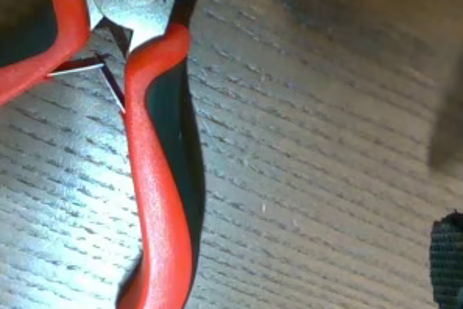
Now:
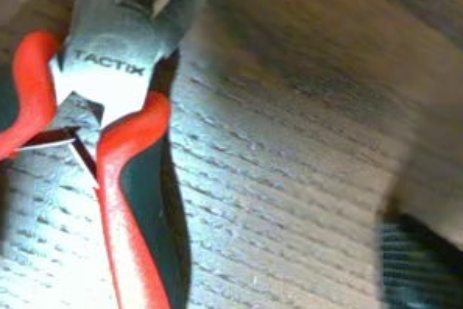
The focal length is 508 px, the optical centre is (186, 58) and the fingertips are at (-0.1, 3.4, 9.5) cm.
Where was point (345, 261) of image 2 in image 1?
[346, 189]
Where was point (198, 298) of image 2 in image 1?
[211, 226]
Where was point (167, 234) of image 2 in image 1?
[185, 157]
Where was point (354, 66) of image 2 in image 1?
[355, 2]
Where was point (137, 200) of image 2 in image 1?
[160, 121]
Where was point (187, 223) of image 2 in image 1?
[202, 153]
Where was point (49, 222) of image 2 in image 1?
[75, 152]
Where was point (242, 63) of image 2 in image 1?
out of view
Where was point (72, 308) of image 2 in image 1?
[96, 236]
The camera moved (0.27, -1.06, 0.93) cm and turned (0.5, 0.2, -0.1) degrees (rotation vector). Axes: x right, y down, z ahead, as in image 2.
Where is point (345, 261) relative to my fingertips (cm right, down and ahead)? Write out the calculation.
Match in image 1: (346, 189)
Lens distortion: small
Without the rotation = (346, 189) rotated by (-0.5, -0.2, 0.1) degrees = (344, 194)
Shift in y = 194 − 261 = -67 px
Pixels from centre = 194 − 58 = 136 px
Depth = (focal length × move down − pixels from centre × move ahead) ÷ shift = (508 × (-1.06) − 136 × 0.93) ÷ (-67) = (-538.48 − 126.48) ÷ (-67) = -664.96 ÷ (-67) = 9.9 cm
Right of the camera = (x − centre x) × depth ÷ focal length = (345 − 186) × 9.9 ÷ 508 = 3.1 cm
Down from the camera = (y − centre y) × depth ÷ focal length = (261 − 58) × 9.9 ÷ 508 = 4.0 cm
From the fingertips = (right, down, depth) − fingertips = (3.1, 4.0, 9.9) − (-0.1, 3.4, 9.5) = (3.2, 0.6, 0.4) cm
Between the fingers? maybe
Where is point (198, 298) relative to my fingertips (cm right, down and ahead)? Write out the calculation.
Match in image 1: (211, 226)
Lens distortion: small
Without the rotation = (211, 226) rotated by (-0.5, -0.2, 0.1) degrees = (209, 231)
Shift in y = 231 − 298 = -67 px
Pixels from centre = 231 − 58 = 173 px
Depth = (focal length × move down − pixels from centre × move ahead) ÷ shift = (508 × (-1.06) − 173 × 0.93) ÷ (-67) = (-538.48 − 160.89) ÷ (-67) = -699.37 ÷ (-67) = 10.4 cm
Right of the camera = (x − centre x) × depth ÷ focal length = (198 − 186) × 10.4 ÷ 508 = 0.2 cm
Down from the camera = (y − centre y) × depth ÷ focal length = (298 − 58) × 10.4 ÷ 508 = 4.9 cm
From the fingertips = (right, down, depth) − fingertips = (0.2, 4.9, 10.4) − (-0.1, 3.4, 9.5) = (0.3, 1.5, 0.9) cm
Between the fingers? maybe
